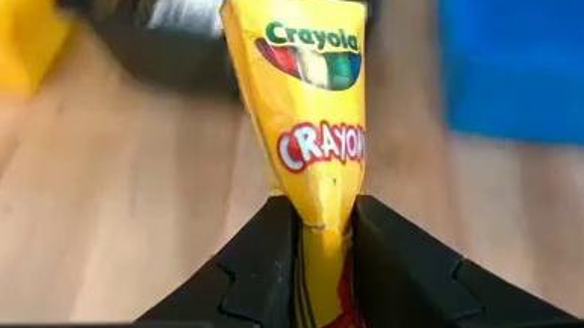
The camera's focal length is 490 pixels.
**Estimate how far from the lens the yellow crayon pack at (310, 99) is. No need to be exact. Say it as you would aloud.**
Ninety-five millimetres

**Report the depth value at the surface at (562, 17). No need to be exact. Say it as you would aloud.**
Two hundred forty-two millimetres

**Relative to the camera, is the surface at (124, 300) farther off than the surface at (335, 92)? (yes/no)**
Yes

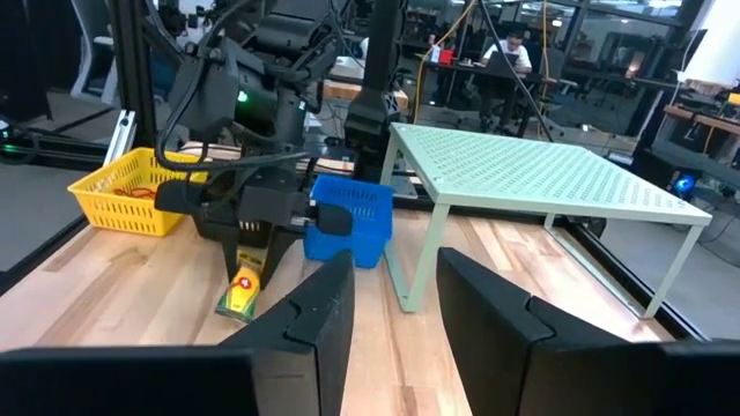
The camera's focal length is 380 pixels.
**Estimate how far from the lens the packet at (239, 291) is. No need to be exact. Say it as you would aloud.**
Three hundred sixty-five millimetres

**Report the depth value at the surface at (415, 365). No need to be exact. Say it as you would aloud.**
Three hundred fifty-four millimetres

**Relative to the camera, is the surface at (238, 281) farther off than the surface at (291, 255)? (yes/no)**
No

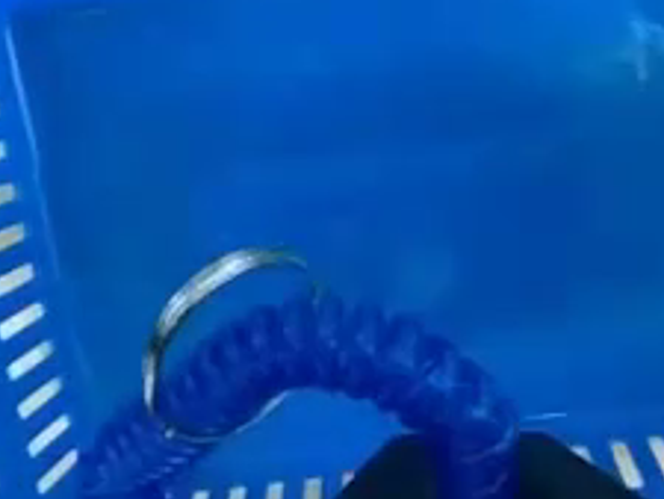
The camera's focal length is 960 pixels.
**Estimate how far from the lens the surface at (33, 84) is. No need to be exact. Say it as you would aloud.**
One hundred sixty-five millimetres

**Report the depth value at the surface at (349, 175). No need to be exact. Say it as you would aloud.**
One hundred sixty-eight millimetres

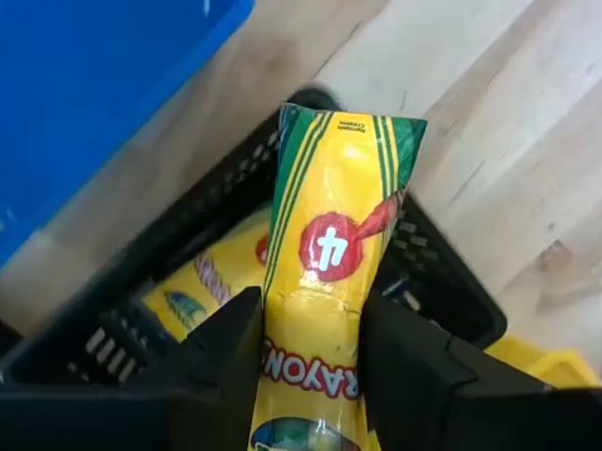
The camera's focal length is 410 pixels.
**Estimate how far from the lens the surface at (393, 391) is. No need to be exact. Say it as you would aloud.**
Eighty millimetres

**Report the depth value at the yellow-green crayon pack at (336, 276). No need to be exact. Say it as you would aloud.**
Ninety millimetres

